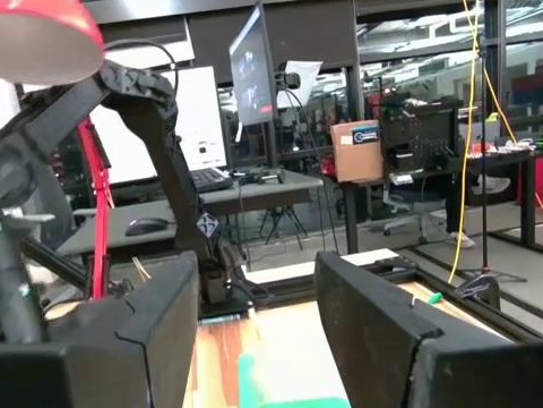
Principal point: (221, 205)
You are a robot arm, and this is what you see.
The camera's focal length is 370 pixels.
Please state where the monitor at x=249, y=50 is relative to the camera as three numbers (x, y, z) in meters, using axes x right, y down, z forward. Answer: (0.067, -0.483, 1.155)
